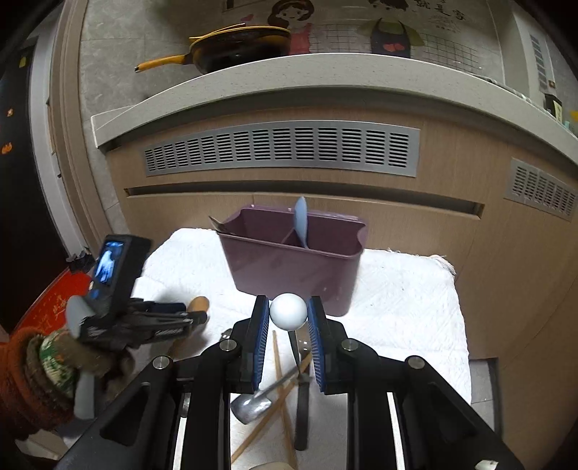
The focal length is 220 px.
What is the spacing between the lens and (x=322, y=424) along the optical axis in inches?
6.60

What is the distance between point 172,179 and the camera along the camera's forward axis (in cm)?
45.1

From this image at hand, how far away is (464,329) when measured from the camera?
0.717 feet

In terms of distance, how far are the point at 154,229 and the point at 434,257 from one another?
71.1 cm

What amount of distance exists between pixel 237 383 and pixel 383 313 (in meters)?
0.267

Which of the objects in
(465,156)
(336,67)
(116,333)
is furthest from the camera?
(465,156)

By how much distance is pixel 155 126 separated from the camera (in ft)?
1.253

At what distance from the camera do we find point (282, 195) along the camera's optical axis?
0.401 meters

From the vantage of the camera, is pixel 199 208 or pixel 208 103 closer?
pixel 208 103

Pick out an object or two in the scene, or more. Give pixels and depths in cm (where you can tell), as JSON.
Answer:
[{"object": "blue spoon", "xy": [300, 220], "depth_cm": 27.9}, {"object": "purple caddy", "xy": [289, 267], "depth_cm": 26.4}, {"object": "frying pan", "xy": [231, 47]}, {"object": "vent", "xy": [282, 148], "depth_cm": 34.8}]

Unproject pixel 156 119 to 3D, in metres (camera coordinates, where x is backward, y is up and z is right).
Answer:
(-0.373, 0.279, -0.293)

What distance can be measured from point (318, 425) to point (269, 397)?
0.061 meters

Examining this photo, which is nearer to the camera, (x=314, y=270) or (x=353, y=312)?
(x=314, y=270)

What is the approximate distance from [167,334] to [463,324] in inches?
14.60

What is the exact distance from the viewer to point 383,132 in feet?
0.934

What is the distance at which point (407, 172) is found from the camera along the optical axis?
30.6 centimetres

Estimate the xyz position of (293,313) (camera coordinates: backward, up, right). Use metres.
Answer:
(-0.121, -0.038, 0.003)

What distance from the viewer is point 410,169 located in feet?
0.988
